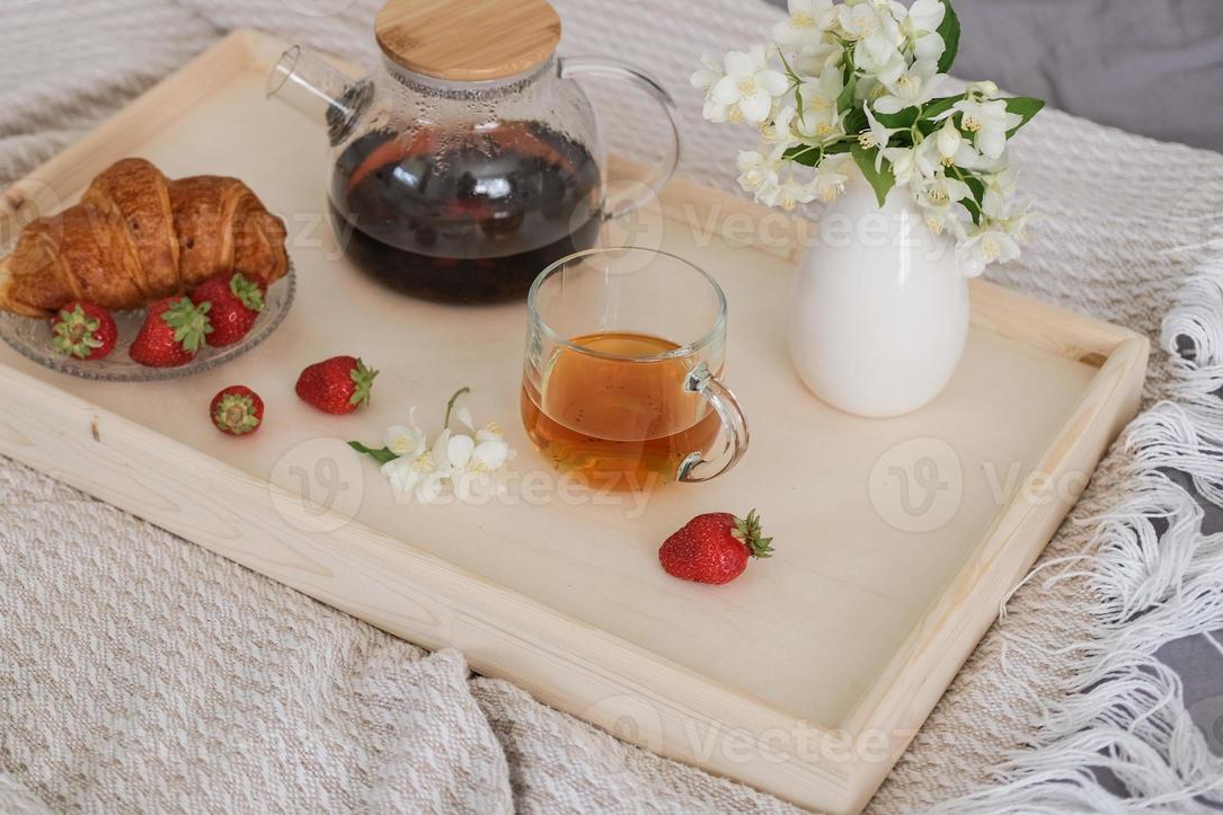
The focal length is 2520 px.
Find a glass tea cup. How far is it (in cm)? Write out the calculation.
Position in the image: (630, 370)
Endpoints: (587, 250), (670, 483)
Span in the image = √((670 − 587)² + (483 − 250)²) = 247 px
Physical span ≈ 11.0 cm
Depth = focal length × physical span / span in the image = 2520 × 11.0 / 247 = 112.2 cm
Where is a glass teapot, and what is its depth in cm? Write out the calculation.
Position in the image: (468, 141)
Endpoints: (269, 78), (654, 194)
Span in the image = √((654 − 269)² + (194 − 78)²) = 402 px
Physical span ≈ 19.3 cm
Depth = focal length × physical span / span in the image = 2520 × 19.3 / 402 = 121.0 cm
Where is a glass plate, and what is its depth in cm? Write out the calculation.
Position in the image: (126, 330)
Endpoints: (7, 343), (278, 324)
Span in the image = √((278 − 7)² + (343 − 324)²) = 272 px
Physical span ≈ 13.1 cm
Depth = focal length × physical span / span in the image = 2520 × 13.1 / 272 = 121.4 cm
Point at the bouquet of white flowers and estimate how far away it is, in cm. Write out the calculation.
Position in the image: (876, 118)
Endpoints: (703, 59), (1025, 204)
Span in the image = √((1025 − 703)² + (204 − 59)²) = 353 px
Physical span ≈ 15.4 cm
Depth = focal length × physical span / span in the image = 2520 × 15.4 / 353 = 109.9 cm
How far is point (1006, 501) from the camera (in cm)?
113.6
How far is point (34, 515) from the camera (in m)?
1.174
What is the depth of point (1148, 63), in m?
1.405
